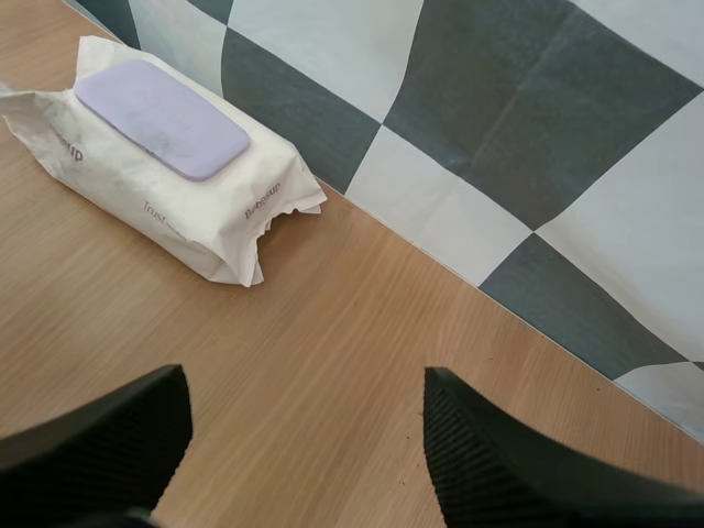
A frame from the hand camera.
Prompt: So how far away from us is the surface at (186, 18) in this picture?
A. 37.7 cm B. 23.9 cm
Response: A

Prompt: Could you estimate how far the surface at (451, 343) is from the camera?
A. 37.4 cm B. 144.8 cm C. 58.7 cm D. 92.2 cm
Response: A

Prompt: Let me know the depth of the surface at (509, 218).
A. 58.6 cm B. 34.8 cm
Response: B

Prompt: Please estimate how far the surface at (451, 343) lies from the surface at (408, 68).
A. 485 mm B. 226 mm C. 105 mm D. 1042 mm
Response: B

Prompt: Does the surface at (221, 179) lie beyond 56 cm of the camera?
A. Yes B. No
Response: B

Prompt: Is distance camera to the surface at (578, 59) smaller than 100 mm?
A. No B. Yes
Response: A

